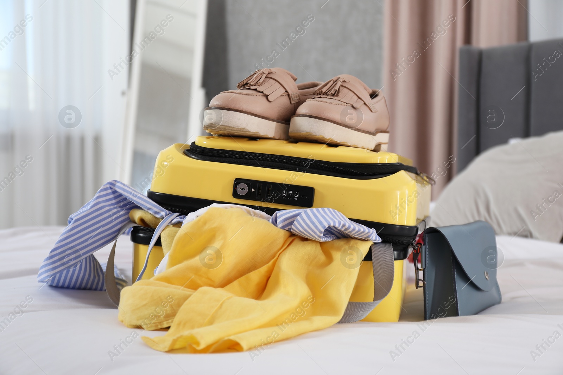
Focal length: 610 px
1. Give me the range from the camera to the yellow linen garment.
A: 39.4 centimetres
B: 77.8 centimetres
B
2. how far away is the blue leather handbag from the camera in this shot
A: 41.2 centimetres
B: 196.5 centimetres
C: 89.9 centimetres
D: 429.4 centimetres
C
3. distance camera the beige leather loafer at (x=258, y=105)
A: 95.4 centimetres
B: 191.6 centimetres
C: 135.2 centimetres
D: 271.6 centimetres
A
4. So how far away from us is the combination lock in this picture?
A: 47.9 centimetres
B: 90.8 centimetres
B
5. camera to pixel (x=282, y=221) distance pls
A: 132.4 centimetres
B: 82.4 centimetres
B
